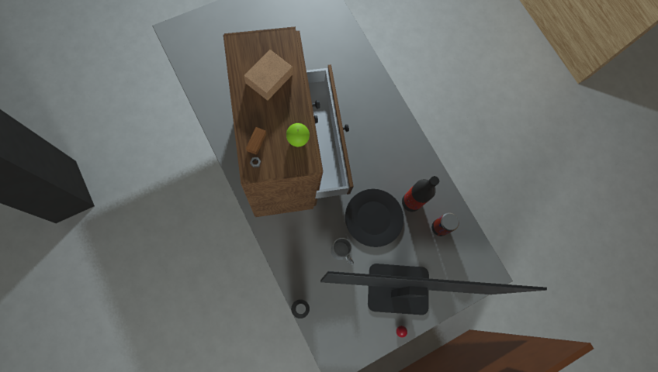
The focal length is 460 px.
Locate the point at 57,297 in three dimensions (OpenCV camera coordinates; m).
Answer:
(-1.367, 0.561, 2.307)

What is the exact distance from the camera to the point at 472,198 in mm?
2605

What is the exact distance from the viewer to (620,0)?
235.3cm

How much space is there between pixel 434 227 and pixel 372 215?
0.234 metres

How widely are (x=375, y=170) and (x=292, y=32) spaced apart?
630mm

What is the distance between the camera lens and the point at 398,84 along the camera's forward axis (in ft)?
9.058

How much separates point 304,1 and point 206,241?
1304 mm

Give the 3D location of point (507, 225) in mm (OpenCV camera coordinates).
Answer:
(1003, 225, 2578)

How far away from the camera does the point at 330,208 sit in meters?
1.717

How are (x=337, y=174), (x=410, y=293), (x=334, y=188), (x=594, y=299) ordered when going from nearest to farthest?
(x=410, y=293) < (x=334, y=188) < (x=337, y=174) < (x=594, y=299)

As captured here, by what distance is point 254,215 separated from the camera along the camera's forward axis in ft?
5.443

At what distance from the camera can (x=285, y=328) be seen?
2.347 m

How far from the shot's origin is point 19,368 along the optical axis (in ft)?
7.250

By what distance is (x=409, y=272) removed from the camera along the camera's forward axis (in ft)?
5.462

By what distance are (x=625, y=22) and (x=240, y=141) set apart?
222.3 cm

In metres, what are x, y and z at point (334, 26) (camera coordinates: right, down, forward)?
(0.021, -0.670, 1.923)

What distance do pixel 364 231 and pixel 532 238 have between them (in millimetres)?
1342

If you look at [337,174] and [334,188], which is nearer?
[334,188]

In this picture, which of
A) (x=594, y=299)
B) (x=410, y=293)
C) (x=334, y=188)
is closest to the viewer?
(x=410, y=293)

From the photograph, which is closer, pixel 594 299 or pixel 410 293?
pixel 410 293

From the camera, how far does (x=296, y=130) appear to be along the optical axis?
1237 millimetres

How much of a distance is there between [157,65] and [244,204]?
143.2 cm
